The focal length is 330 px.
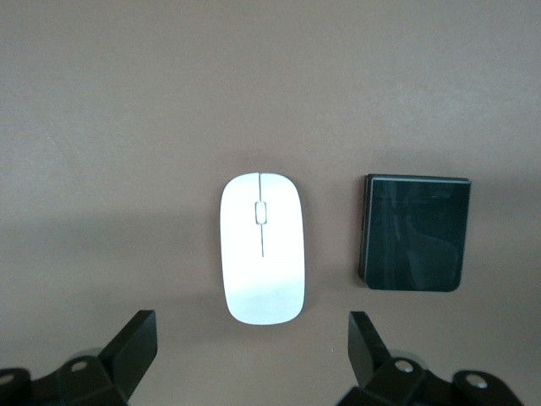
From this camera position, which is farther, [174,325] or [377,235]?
[174,325]

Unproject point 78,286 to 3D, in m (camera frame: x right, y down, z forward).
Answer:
(-0.148, 0.060, 0.246)

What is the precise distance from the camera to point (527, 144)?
0.772 feet

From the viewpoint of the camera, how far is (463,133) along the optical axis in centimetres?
23.5

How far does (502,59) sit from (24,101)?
340 millimetres

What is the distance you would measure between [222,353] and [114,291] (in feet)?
0.31

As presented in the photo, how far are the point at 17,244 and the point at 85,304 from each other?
0.07 metres

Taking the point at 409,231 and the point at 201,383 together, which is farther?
the point at 201,383

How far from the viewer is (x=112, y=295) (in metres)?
0.25

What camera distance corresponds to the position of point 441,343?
25.1 cm

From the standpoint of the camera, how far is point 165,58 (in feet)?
0.75

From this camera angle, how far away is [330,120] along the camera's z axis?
233 millimetres

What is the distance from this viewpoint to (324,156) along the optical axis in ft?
0.77

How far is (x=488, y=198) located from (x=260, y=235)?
170 mm

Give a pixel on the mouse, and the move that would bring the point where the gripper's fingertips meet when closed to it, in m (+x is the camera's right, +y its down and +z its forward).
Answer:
(263, 247), offset (0.004, -0.035, 0.051)

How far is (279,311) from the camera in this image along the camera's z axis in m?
0.23

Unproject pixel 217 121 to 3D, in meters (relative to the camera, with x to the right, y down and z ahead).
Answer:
(-0.040, -0.061, 0.233)

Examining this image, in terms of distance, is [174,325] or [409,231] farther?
[174,325]
